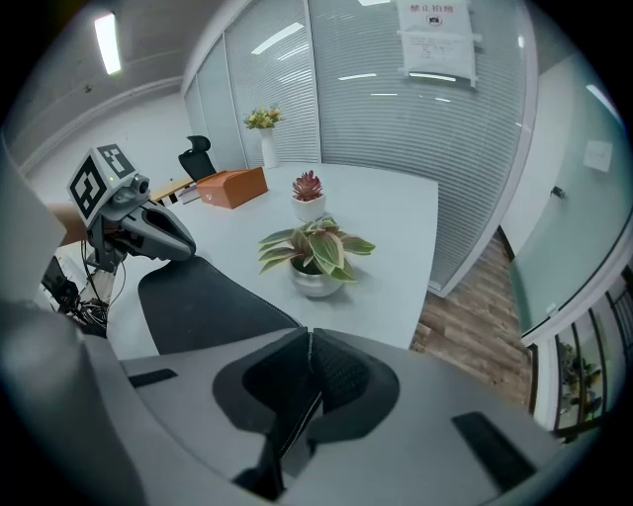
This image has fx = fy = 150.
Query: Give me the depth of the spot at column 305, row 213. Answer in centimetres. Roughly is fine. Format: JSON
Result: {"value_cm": 26}
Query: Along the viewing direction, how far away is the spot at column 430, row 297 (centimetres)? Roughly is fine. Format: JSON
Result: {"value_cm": 90}
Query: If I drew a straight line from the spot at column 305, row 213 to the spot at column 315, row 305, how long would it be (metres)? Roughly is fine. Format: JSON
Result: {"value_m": 0.17}
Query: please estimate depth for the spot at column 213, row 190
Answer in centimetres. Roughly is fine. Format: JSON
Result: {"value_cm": 37}
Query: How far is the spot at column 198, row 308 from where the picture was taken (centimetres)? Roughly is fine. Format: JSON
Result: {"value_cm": 14}
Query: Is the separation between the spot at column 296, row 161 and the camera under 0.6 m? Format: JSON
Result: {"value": false}
